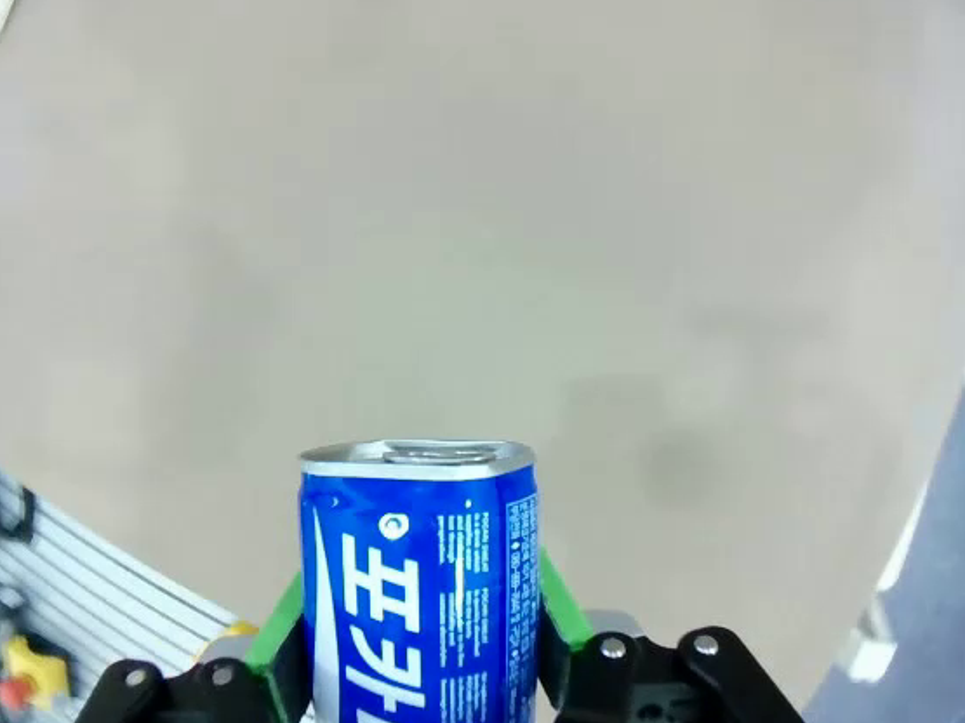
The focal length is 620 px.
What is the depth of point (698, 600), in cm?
33.3
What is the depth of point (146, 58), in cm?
36.6
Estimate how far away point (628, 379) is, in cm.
32.8
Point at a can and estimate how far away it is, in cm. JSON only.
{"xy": [418, 529], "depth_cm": 10.1}
